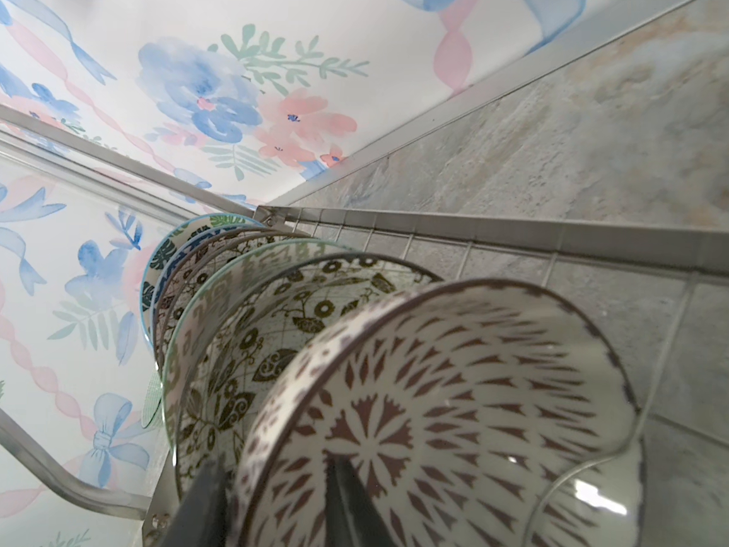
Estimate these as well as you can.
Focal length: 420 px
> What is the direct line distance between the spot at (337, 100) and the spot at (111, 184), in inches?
approximately 20.8 in
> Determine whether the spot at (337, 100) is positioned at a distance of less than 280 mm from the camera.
no
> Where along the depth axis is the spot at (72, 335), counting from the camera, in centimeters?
approximately 65.3 cm
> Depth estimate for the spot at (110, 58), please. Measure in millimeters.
approximately 373 mm
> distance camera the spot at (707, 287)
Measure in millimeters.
approximately 168 mm
